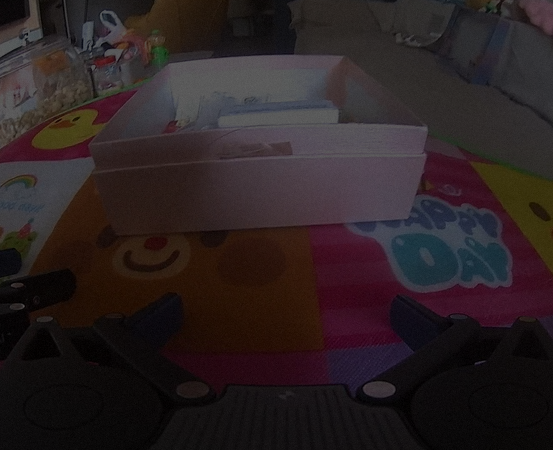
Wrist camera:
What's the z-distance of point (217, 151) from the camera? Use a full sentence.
Seen from the camera, point (217, 151) lies at a depth of 16.3 centimetres.
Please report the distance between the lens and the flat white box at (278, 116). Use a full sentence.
The range from the camera to the flat white box at (278, 116) is 16.6 centimetres.
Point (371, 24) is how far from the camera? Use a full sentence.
From where the picture was taken, point (371, 24) is about 162.7 centimetres away.
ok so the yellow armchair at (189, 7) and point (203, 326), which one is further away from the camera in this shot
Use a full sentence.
Ranking the yellow armchair at (189, 7) and point (203, 326) by depth, the farther comes out as the yellow armchair at (189, 7).
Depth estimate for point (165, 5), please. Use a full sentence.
The distance between the lens and point (165, 5) is 151.2 centimetres.
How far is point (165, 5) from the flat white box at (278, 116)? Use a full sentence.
The segment joining point (165, 5) and the flat white box at (278, 116) has a length of 198.4 centimetres.
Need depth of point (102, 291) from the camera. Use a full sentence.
Measured from the camera, point (102, 291) is 16.3 centimetres away.
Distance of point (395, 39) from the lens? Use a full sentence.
Looking through the camera, point (395, 39) is about 121.4 centimetres away.
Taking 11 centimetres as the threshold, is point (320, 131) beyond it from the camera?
yes
